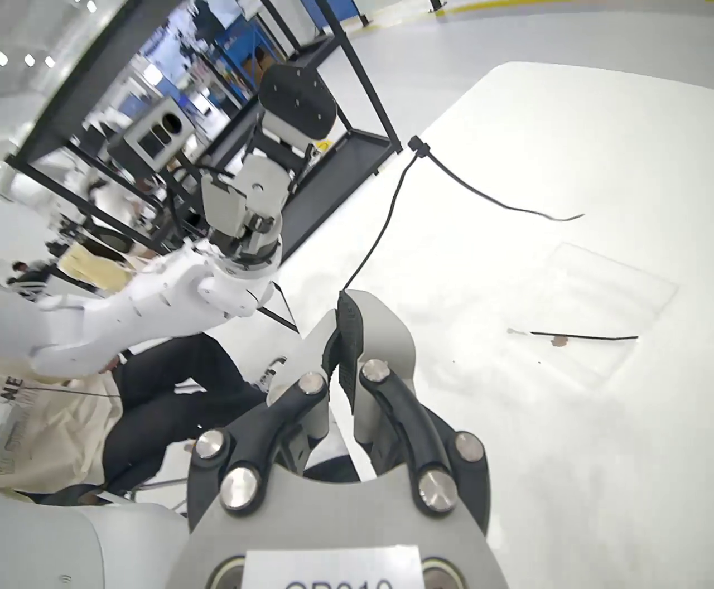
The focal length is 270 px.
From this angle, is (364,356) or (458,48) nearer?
(364,356)

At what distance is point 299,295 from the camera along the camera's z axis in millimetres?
472

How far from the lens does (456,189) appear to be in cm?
39.7

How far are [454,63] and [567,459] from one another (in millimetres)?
2372

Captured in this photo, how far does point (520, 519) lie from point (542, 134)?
1.494ft

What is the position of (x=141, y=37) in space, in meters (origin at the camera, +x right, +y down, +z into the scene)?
(-0.517, -0.613, 0.601)

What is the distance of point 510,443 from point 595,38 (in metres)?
2.07

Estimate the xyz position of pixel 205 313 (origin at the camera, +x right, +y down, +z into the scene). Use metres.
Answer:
(-0.191, 0.039, 0.350)

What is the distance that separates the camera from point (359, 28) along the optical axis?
11.242 feet

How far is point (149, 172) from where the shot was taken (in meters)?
0.21

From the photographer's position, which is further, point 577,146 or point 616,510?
point 577,146

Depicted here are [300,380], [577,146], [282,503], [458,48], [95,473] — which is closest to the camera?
[282,503]

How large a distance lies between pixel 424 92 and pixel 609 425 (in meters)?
2.18

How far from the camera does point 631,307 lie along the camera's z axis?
0.733 feet

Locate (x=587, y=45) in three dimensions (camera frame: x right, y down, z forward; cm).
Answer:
(122.3, -123.3, 122.2)

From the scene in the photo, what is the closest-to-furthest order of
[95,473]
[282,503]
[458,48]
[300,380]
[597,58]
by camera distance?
[282,503] → [300,380] → [95,473] → [597,58] → [458,48]

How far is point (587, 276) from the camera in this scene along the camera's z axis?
0.26 meters

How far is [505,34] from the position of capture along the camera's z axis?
1646mm

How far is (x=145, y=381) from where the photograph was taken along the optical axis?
2.618ft

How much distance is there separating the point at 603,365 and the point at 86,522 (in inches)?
21.33

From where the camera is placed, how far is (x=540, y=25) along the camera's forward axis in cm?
151.4

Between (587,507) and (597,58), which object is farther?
(597,58)

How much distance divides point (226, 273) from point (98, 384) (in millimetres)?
846
